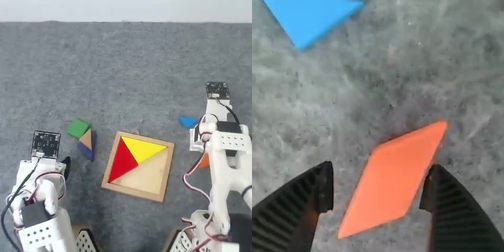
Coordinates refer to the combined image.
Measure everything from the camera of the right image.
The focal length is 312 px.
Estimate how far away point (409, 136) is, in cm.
14.2
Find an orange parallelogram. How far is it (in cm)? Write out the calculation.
Position in the image: (393, 175)
Opposite edges: (365, 167), (416, 192)
Size in pixels = sqrt((416 - 365)^2 + (192 - 167)^2) = 57 px
True size: about 2.7 cm
Distance = focal length * true size / size in pixels = 312 * 2.7 / 57 = 14.8 cm
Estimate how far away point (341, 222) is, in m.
0.158
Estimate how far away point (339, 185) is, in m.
0.155
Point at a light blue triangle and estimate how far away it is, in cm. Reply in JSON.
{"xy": [305, 10], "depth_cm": 13.3}
